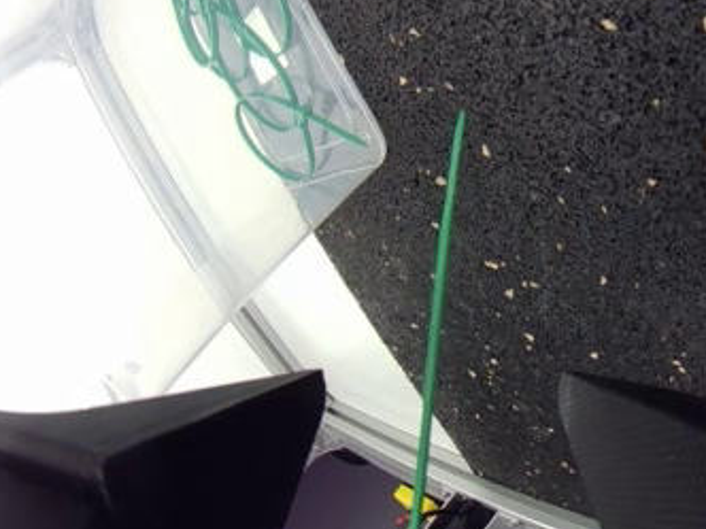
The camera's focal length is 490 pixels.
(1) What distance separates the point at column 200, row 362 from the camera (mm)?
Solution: ~701 mm
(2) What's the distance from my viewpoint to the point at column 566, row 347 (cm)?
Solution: ~23.3 cm
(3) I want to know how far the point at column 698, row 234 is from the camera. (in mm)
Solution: ~138 mm
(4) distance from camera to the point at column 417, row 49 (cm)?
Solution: ~18.3 cm
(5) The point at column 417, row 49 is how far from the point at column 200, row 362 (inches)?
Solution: ~24.5 in
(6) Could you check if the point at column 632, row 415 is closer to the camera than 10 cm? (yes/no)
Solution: yes
